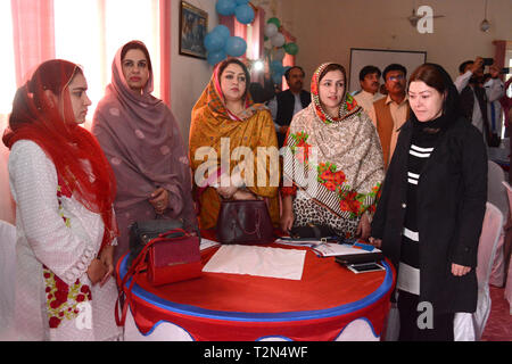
Measured point to point, the woman in red headscarf near (x=60, y=212) and the mobile phone on table near (x=365, y=267) are 124 centimeters apart.
As the crow flies, the black handbag near (x=245, y=222) to the woman in black jacket near (x=434, y=209) is 84 centimeters.
Weighing the black handbag near (x=245, y=222) against the woman in red headscarf near (x=60, y=212) for camera distance, the nearer is the woman in red headscarf.
